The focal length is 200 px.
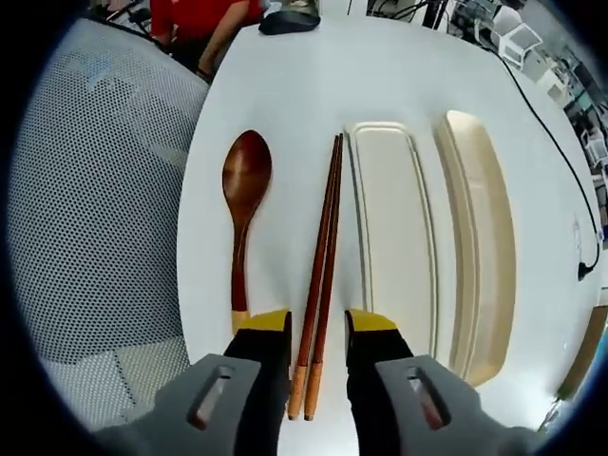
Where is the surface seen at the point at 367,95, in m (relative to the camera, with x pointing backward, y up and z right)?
(-0.163, 0.123, 0.052)

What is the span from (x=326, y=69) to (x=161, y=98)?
0.182 meters

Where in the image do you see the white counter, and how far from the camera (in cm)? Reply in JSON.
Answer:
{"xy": [285, 76], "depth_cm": 17.6}

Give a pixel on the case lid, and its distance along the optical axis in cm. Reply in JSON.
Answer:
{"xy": [479, 237], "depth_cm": 11.1}

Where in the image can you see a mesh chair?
(95, 218)

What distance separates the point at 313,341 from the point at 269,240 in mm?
77

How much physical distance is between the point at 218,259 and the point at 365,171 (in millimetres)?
128

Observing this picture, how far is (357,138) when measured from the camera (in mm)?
150

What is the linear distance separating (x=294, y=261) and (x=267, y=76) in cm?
20.0

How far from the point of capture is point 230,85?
18.1cm

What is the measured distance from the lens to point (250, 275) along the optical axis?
0.434ft

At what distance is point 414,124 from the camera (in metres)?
0.152

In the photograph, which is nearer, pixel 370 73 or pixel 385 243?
pixel 385 243

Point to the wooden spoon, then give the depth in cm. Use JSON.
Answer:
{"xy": [242, 203], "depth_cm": 13.5}

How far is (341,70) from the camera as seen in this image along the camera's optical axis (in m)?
0.174

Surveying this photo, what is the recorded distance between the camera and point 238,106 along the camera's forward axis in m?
0.170

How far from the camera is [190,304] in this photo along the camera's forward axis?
130mm

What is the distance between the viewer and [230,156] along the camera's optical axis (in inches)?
5.50

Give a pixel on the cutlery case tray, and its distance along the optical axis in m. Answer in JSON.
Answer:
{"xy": [394, 228], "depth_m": 0.133}

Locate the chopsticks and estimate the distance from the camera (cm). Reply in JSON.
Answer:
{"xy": [321, 266], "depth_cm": 13.0}

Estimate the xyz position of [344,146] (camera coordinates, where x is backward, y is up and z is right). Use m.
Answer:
(-0.150, 0.060, 0.024)

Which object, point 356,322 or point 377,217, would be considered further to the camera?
point 377,217

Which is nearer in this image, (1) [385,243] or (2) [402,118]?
(1) [385,243]
